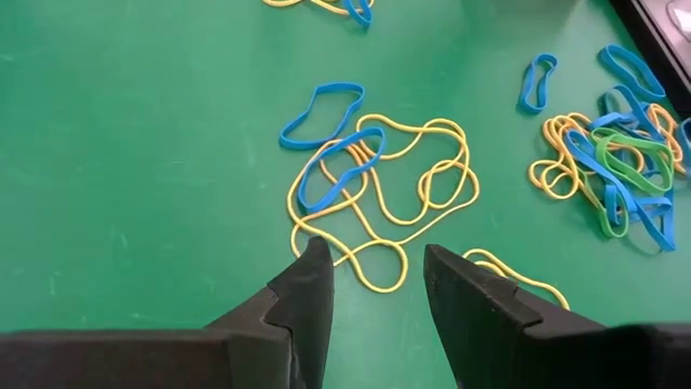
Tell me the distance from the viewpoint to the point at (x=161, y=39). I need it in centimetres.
I'd say 24.6 centimetres.
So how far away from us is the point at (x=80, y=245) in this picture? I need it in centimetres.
It's about 17.9 centimetres away.
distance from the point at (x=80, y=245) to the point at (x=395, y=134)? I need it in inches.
They're about 7.9 inches apart.
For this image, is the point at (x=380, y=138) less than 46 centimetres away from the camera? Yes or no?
Yes.
